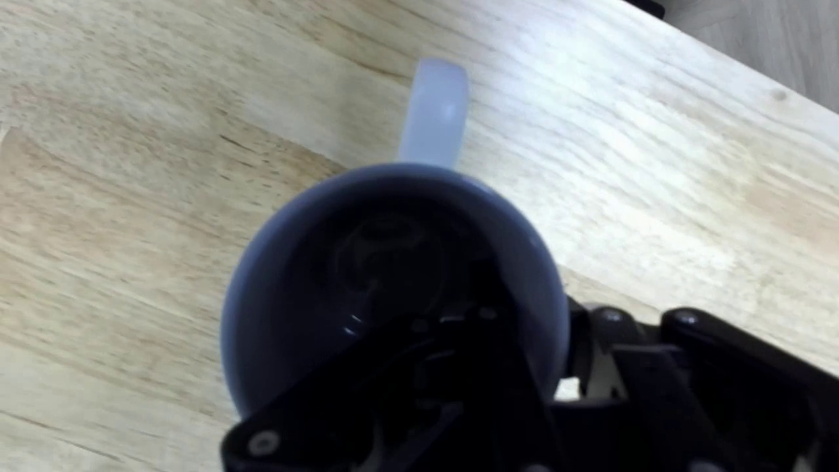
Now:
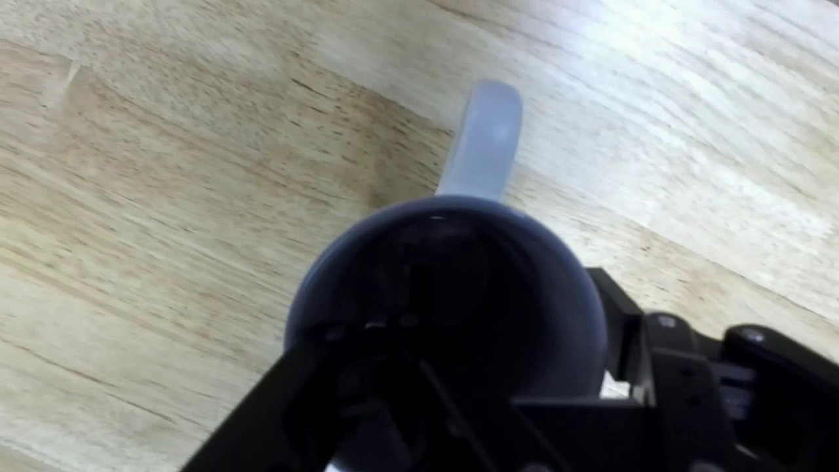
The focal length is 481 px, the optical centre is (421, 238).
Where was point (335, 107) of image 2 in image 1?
[264, 161]
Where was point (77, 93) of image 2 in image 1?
[8, 153]
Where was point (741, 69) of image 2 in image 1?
[646, 118]
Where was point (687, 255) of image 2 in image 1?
[601, 291]
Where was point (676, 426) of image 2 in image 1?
on the gripper
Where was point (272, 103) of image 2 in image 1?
[202, 159]
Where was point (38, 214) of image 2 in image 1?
out of view
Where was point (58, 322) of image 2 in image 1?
[2, 372]
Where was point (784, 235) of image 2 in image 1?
[691, 270]
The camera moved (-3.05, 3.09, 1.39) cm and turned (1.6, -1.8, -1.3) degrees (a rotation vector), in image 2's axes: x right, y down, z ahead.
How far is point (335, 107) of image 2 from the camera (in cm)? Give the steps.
In image 1: (264, 161)
Lens distortion: small
With the camera's turn undone = (264, 161) rotated by (-1.6, 1.8, 1.3) degrees = (283, 172)
Parallax in y = 172 - 107 = 65 px
Pixels from centre = 172 - 238 = -66 px
Depth = (focal length * move down - pixels from centre * move ahead) / parallax = (481 * 3.09 - (-66) * 1.39) / 65 = (1486.29 - (-91.74)) / 65 = 1578.03 / 65 = 24.3 cm
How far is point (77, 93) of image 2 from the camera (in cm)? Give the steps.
In image 1: (8, 153)
Lens distortion: small
With the camera's turn undone = (8, 153) rotated by (-1.6, 1.8, 1.3) degrees = (37, 160)
Parallax in y = 160 - 93 = 67 px
Pixels from centre = 160 - 238 = -78 px
Depth = (focal length * move down - pixels from centre * move ahead) / parallax = (481 * 3.09 - (-78) * 1.39) / 67 = (1486.29 - (-108.42)) / 67 = 1594.71 / 67 = 23.8 cm
